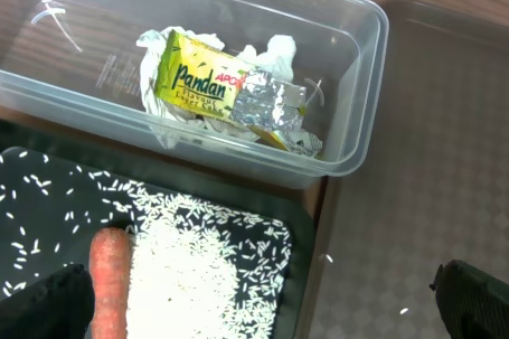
How wide does the yellow-green wrapper measure?
=> 6.2 cm
